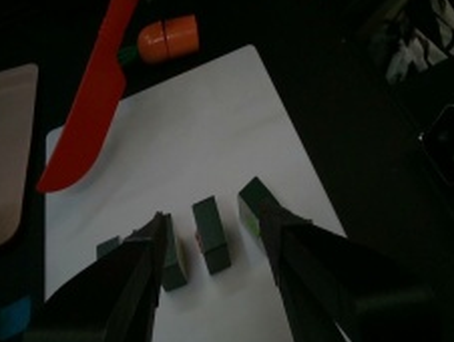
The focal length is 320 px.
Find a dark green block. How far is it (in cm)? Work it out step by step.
Location: (209, 230)
Edges: (200, 238), (223, 231)
Apparent span = √((223 − 200)² + (238 − 231)²) = 24 px
Actual span ≈ 1.9 cm
Depth = focal length × actual span / apparent span = 320 × 1.9 / 24 = 25.3 cm
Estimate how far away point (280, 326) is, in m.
0.253
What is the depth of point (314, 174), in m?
0.308
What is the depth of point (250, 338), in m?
0.252
